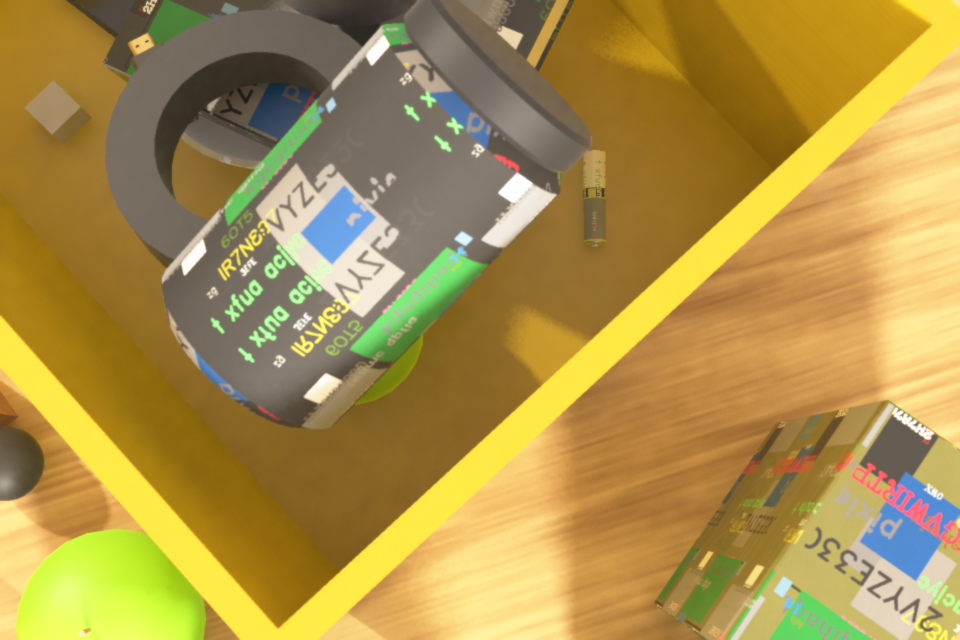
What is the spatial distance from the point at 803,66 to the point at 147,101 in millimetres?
259

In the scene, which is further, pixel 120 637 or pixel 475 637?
pixel 475 637

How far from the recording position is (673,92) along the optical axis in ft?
2.143

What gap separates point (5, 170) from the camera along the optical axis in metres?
0.648

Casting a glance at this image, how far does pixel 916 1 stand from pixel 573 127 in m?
0.117

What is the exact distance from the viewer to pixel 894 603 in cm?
45.5

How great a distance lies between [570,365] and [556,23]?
0.680 ft

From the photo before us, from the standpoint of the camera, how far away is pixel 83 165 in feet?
2.126

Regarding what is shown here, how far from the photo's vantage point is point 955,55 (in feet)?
2.162

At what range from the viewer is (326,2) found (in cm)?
53.3

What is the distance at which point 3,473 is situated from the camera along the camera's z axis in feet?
1.971

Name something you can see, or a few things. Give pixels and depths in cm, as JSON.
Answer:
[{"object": "cube", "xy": [58, 112], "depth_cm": 63.2}]

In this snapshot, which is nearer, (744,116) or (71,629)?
(71,629)

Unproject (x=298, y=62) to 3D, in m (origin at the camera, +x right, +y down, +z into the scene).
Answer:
(-0.072, -0.103, 0.540)

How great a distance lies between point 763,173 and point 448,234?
271mm

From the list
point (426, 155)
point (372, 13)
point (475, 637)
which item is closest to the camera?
point (426, 155)

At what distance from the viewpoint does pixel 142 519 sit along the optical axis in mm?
413

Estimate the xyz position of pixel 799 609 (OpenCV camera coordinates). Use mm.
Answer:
(107, 97, 454)
